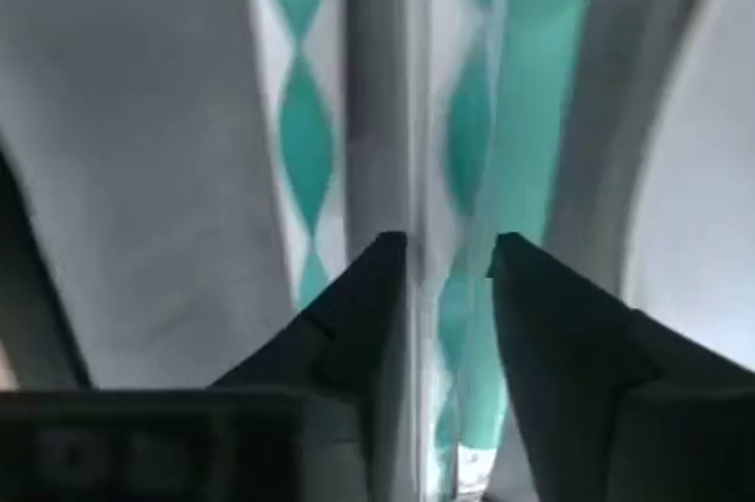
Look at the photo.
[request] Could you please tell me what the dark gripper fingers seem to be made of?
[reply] Possibly plastic or rubber
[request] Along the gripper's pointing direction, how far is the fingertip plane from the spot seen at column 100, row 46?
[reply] ~6 mm.
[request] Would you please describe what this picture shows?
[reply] A blurry close-up shows two dark gripper fingers in front of long teal and white items, some with a wavy or diamond-like pattern, against grey surfaces.
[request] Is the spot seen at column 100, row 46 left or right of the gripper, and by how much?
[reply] Left 60 mm.
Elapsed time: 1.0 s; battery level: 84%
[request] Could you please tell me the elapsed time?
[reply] 1.0 s
